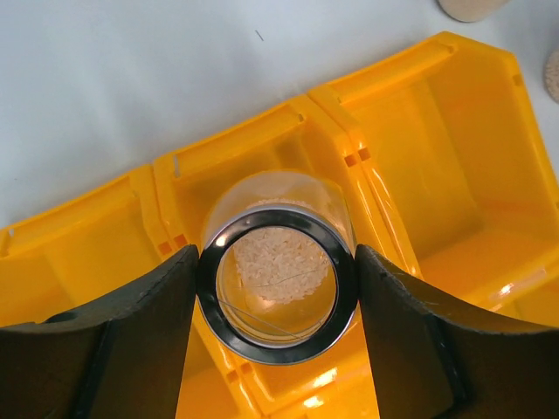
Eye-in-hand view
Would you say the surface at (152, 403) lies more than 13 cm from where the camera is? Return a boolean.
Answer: False
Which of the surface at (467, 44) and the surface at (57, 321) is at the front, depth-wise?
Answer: The surface at (57, 321)
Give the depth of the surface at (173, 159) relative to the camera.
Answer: 23.0 cm
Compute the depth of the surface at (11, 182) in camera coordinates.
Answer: 25.6 cm
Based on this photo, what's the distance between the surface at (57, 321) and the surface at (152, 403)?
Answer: 3.6 cm
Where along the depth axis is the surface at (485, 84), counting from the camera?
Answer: 24.1 cm
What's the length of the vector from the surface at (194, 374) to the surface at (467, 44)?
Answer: 32.4 cm
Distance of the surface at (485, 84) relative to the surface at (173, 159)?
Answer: 22.5 cm
